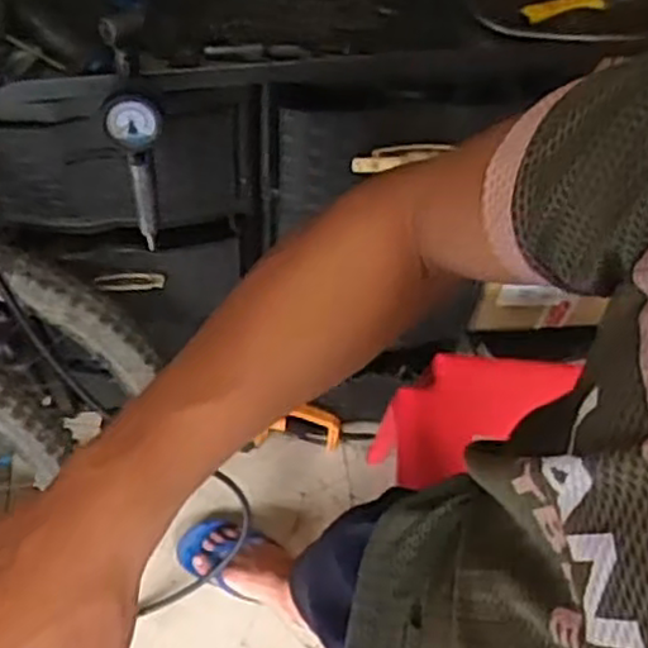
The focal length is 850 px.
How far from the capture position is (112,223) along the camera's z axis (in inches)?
40.53

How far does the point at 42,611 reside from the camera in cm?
34.5

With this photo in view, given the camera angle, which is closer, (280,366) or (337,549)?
(280,366)

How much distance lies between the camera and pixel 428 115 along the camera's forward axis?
2.945 ft

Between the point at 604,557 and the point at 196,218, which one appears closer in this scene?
the point at 604,557

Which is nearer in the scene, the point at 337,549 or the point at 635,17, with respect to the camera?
the point at 337,549

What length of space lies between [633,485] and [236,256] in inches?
33.21

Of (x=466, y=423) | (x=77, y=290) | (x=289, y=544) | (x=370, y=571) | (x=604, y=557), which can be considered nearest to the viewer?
(x=604, y=557)

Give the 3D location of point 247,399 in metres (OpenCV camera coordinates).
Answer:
(-0.037, 0.035, 0.398)

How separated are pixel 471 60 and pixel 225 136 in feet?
0.89

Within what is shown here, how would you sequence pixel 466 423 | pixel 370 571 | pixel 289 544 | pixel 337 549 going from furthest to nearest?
1. pixel 289 544
2. pixel 466 423
3. pixel 337 549
4. pixel 370 571

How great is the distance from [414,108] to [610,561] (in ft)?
2.21

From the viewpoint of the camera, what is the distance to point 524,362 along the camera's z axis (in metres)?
1.13

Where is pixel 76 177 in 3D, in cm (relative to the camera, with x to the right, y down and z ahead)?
(-28.6, -16.9, 94.4)

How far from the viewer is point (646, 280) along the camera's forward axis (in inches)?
11.63

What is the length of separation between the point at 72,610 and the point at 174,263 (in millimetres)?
749

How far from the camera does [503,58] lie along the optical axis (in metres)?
0.85

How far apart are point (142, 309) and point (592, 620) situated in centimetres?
104.9

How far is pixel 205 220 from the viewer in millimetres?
1047

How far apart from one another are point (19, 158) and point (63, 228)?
13.1 cm

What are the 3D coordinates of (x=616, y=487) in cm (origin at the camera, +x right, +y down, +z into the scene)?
(9.0, 5.0, 28.2)

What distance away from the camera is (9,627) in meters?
0.34

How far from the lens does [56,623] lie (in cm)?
34.6
